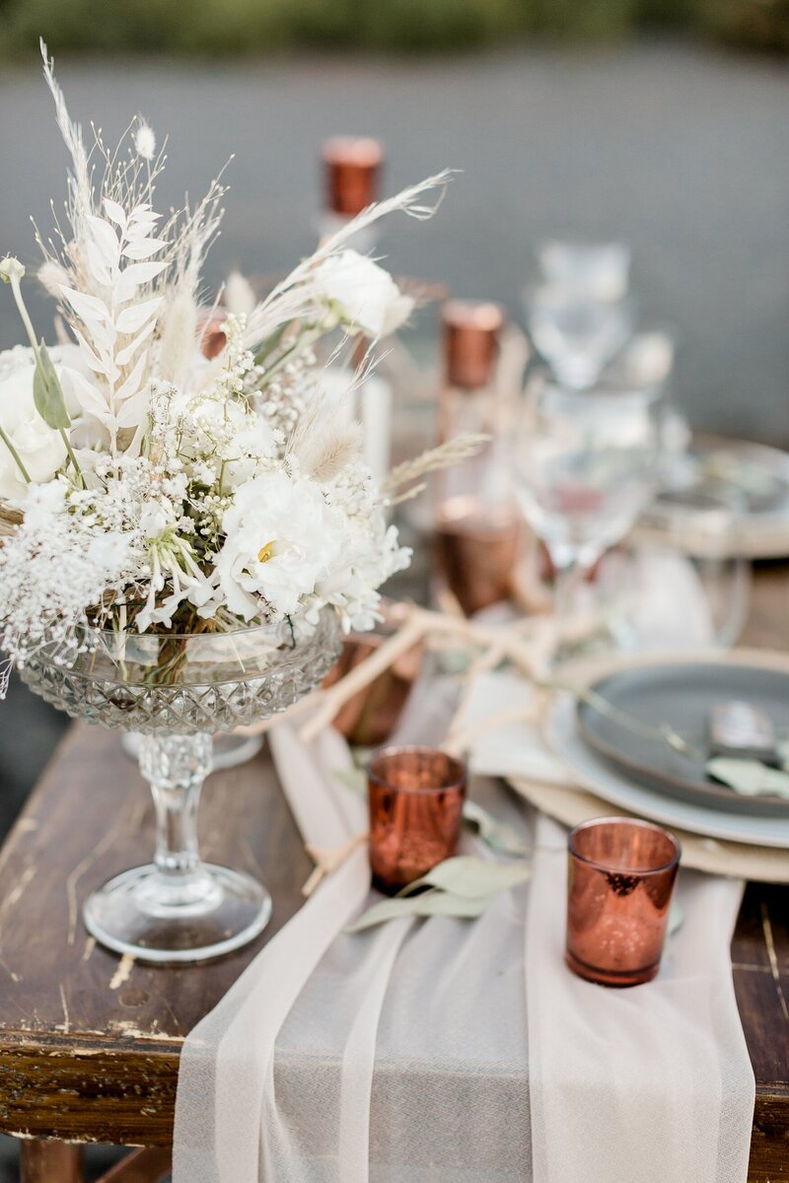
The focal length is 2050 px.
Question: Which is the closer of the two, the wine glass at (585, 472) or the vase foot at (178, 913)?
Answer: The vase foot.

Question: Is the mercury glass votive at (618, 899) out past 2000mm from the camera? (yes/no)
Answer: No.

Question: Depth of the glass pedestal vase at (179, 765) from the viewer?
Answer: About 1070mm.

Question: depth from camera for the eucalyptus sprig at (450, 891)
Answer: About 1085mm.

